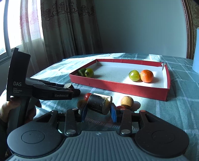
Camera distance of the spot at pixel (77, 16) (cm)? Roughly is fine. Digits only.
93
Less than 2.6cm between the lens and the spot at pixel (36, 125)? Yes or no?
No.
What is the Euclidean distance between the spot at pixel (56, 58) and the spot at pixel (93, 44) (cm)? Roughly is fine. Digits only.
59
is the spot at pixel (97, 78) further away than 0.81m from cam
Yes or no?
No.
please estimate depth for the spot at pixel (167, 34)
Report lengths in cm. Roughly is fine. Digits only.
71
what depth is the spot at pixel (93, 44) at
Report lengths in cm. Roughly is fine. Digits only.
130
